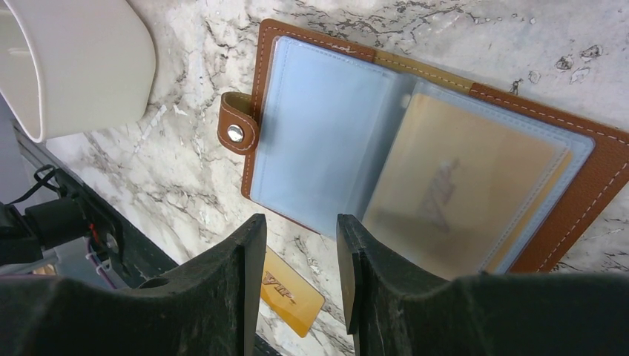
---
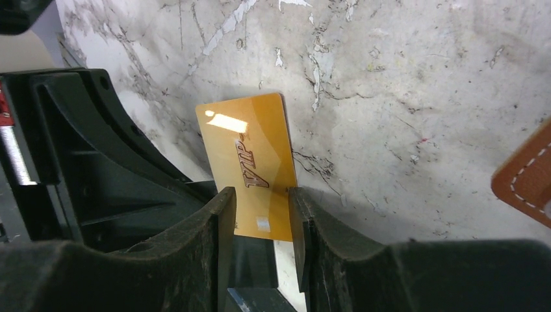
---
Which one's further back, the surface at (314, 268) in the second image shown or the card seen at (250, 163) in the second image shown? the card seen at (250, 163) in the second image shown
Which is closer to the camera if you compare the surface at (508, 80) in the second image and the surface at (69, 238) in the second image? the surface at (508, 80) in the second image
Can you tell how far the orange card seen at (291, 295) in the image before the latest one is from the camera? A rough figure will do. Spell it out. two hundred thirty-nine millimetres
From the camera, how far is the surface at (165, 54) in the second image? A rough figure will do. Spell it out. two hundred eighteen millimetres
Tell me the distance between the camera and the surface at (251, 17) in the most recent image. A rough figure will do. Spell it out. one hundred thirty-nine millimetres
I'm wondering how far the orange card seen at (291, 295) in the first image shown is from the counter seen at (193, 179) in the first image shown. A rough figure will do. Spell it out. one hundred twenty-seven millimetres
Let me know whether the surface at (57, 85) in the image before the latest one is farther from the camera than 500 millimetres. nope
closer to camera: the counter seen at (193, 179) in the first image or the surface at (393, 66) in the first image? the surface at (393, 66) in the first image
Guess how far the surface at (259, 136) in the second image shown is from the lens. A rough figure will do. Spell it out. one hundred fifty-one millimetres
